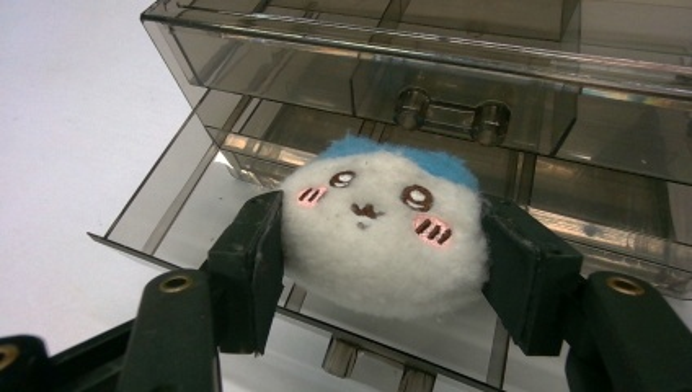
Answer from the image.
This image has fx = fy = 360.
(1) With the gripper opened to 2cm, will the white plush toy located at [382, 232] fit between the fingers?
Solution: No.
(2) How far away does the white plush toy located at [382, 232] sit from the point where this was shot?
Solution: The camera is 8.4cm from the white plush toy located at [382, 232].
